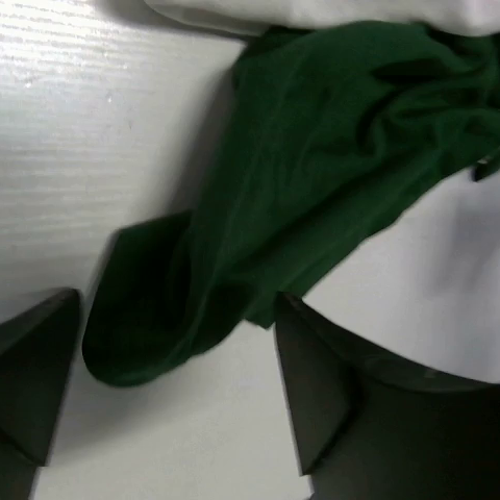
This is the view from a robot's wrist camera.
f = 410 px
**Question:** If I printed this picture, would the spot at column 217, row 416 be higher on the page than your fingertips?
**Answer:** No.

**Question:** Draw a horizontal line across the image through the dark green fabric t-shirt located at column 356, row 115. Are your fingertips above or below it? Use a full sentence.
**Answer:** The fingertips appear below the dark green fabric t-shirt located at column 356, row 115 in the image.

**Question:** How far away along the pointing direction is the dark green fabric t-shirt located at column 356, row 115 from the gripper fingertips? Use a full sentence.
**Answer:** Moving straight along its axis, the tool tip reaches the level of the dark green fabric t-shirt after 7.7 centimeters.

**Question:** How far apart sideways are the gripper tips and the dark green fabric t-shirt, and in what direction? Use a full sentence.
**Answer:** The side-to-side move that centers the gripper on the dark green fabric t-shirt is 7.7 centimeters right.

